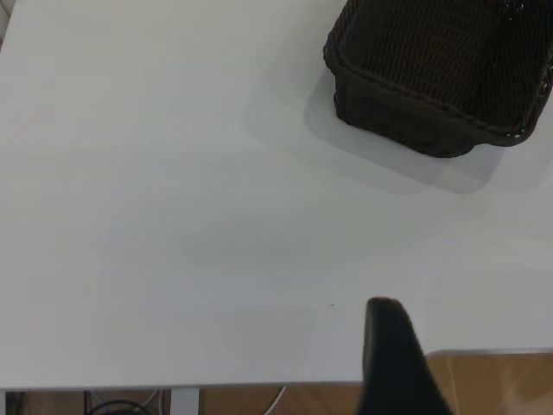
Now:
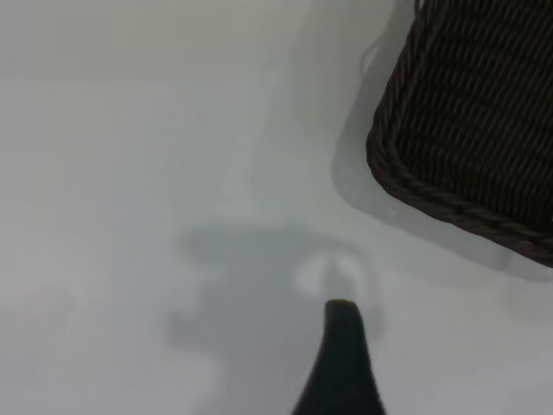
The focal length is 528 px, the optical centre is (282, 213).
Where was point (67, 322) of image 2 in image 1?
[91, 199]
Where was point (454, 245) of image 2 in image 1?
[392, 166]
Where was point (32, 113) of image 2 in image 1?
[90, 65]
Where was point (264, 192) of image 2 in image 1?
[252, 123]
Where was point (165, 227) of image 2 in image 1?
[175, 141]
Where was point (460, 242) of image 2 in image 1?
[396, 164]
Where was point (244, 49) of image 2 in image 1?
[245, 39]
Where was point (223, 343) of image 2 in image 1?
[211, 222]
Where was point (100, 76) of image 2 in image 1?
[142, 47]
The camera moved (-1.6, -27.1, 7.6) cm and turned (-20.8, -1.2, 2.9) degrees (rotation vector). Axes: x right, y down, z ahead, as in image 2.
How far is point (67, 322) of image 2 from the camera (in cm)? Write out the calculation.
Same point in image 1: (91, 199)
Lens distortion: small
Corrected for the turn = (91, 199) rotated by (20.8, 1.2, -2.9) degrees = (84, 8)
Disparity in y = 8 − 322 = -314 px
Pixels from centre = 8 − 213 = -205 px
Depth = (focal length × move down − pixels from centre × move ahead) ÷ disparity = (528 × (-27.1) − (-205) × 7.6) ÷ (-314) = (-14308.8 − (-1558)) ÷ (-314) = -12750.8 ÷ (-314) = 40.6 cm
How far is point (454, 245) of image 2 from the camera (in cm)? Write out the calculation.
Same point in image 1: (392, 166)
Lens distortion: small
Corrected for the turn = (392, 166) rotated by (20.8, 1.2, -2.9) degrees = (408, -51)
Disparity in y = -51 − 245 = -296 px
Pixels from centre = -51 − 213 = -264 px
Depth = (focal length × move down − pixels from centre × move ahead) ÷ disparity = (528 × (-27.1) − (-264) × 7.6) ÷ (-296) = (-14308.8 − (-2006.4)) ÷ (-296) = -12302.4 ÷ (-296) = 41.6 cm
